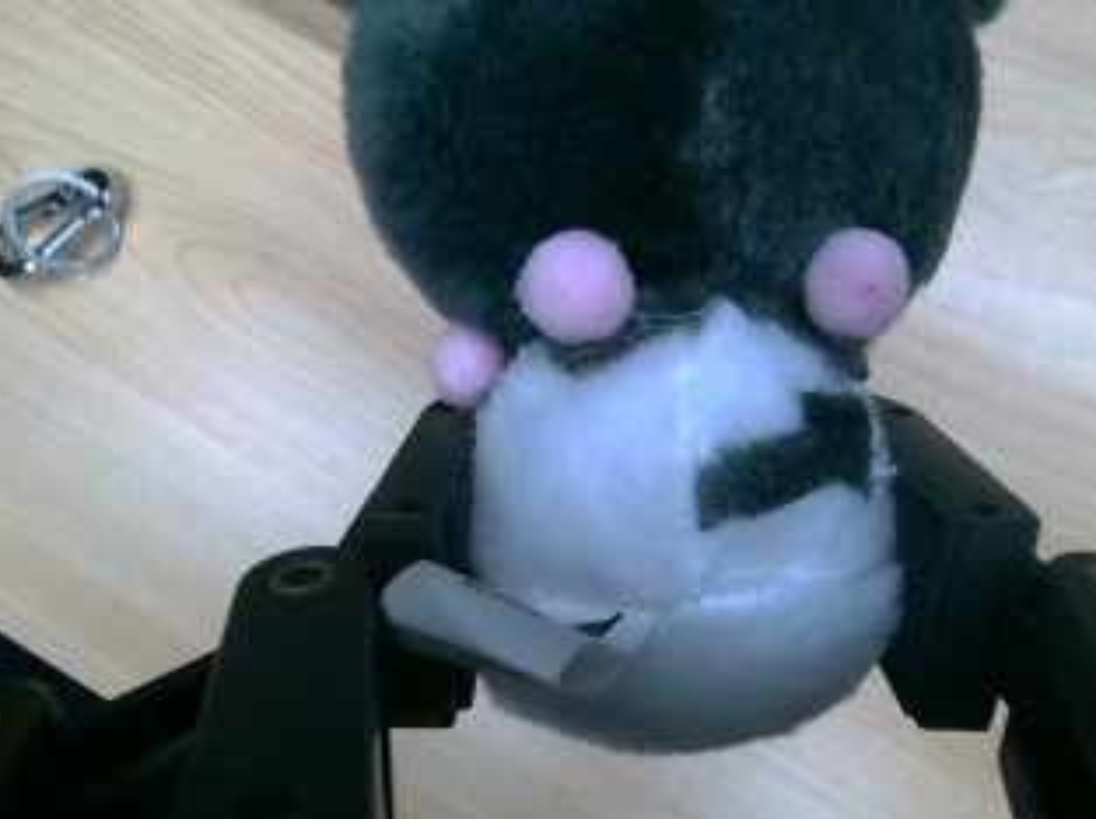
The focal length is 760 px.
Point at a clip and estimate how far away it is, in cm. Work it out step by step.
Pixel: (57, 218)
Edges: (52, 171), (59, 276)
Span in the image = sqrt((59 - 52)^2 + (276 - 171)^2) = 105 px
True span ≈ 3.3 cm
Depth = focal length * true span / span in the image = 760 * 3.3 / 105 = 23.9 cm
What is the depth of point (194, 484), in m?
0.242
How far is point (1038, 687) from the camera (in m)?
0.067
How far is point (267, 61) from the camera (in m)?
0.240
